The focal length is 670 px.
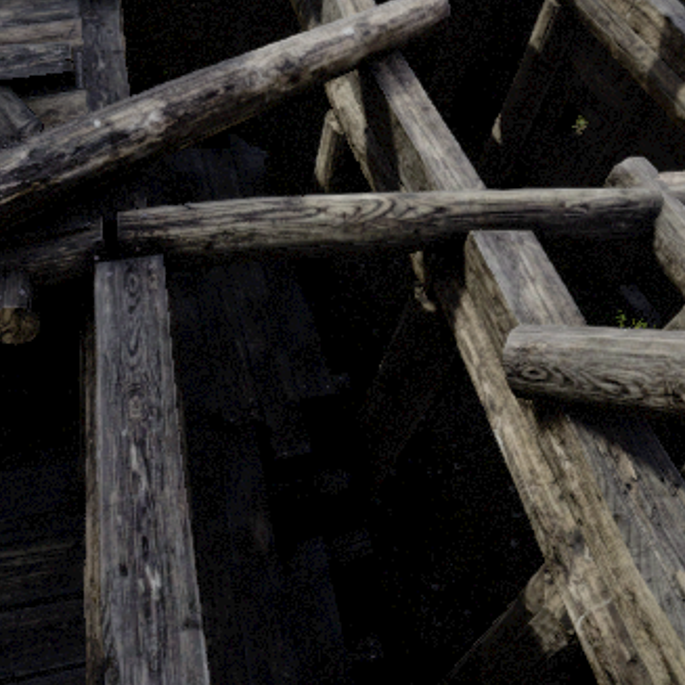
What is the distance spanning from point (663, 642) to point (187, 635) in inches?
87.3

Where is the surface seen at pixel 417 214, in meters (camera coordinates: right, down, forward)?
(0.52, -0.92, 4.59)

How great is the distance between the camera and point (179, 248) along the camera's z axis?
406 cm

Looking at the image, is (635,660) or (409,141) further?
(409,141)

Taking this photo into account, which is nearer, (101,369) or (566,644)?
(101,369)

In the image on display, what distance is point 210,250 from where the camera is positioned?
413 centimetres

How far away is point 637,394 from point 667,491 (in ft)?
2.13

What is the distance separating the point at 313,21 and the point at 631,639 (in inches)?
244

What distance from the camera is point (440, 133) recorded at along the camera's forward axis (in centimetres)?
529

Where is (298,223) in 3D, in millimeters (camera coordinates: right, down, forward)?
(-288, -795, 4256)

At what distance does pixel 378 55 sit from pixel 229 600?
16.0 ft

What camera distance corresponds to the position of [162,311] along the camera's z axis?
12.2 ft

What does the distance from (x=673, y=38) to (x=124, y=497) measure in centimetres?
767

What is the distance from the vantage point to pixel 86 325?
4.21m

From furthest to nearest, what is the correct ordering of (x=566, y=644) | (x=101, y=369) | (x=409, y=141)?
(x=409, y=141) → (x=566, y=644) → (x=101, y=369)

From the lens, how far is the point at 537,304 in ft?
14.1

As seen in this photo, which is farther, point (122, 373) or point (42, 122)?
point (42, 122)

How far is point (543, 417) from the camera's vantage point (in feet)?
13.3

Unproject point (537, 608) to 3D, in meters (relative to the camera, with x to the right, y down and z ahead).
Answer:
(1.16, 1.55, 4.24)

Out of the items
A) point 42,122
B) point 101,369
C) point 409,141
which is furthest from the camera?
point 409,141

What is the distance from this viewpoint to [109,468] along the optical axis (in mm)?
3243

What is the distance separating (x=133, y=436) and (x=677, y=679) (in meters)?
2.80

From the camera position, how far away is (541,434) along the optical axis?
161 inches
